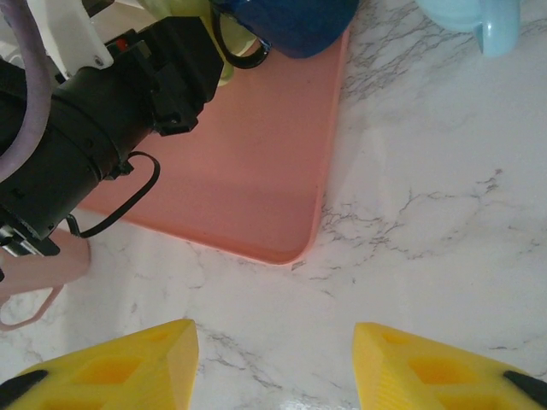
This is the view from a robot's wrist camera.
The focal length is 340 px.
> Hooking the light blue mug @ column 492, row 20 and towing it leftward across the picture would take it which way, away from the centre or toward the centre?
Toward the centre
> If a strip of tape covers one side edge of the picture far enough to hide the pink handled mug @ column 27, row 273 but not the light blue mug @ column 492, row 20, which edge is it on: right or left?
Left
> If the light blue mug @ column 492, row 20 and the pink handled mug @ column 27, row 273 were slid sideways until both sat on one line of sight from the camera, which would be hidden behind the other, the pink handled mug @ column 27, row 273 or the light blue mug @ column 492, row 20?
The pink handled mug
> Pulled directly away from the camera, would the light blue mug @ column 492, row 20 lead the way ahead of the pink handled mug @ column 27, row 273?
No
